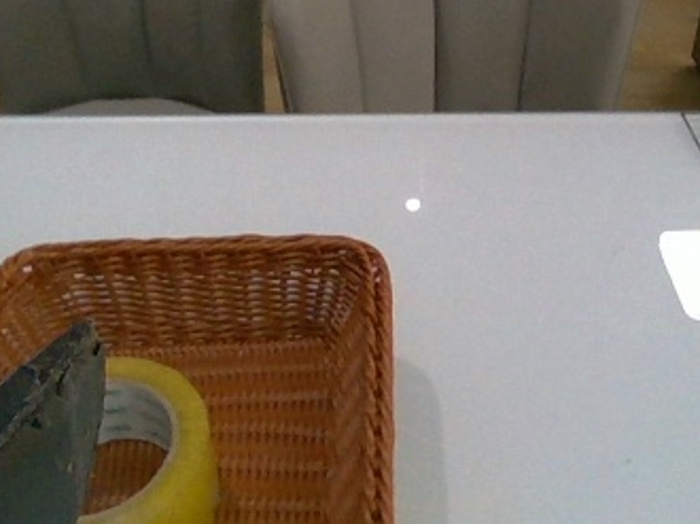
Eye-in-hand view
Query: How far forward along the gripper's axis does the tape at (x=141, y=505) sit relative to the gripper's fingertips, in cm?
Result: approx. 17.8 cm
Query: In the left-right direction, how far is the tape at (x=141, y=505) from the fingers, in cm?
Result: left: 12.0 cm
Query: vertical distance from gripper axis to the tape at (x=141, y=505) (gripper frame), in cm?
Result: down: 25.7 cm
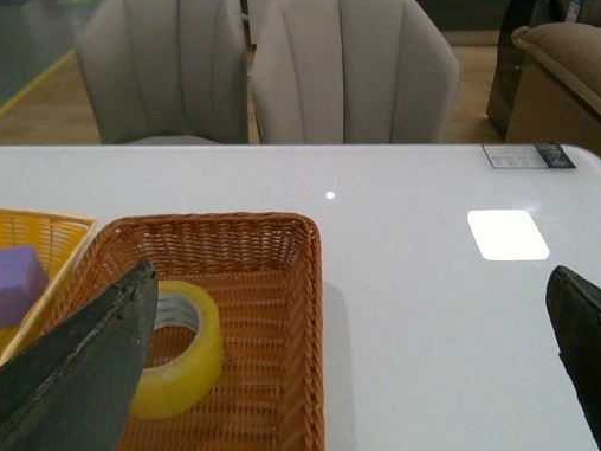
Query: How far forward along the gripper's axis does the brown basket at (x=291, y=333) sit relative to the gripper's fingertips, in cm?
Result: approx. 24.8 cm
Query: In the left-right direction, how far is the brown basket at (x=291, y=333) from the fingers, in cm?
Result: left: 3.1 cm
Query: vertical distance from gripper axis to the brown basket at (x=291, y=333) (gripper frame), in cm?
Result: down: 30.2 cm
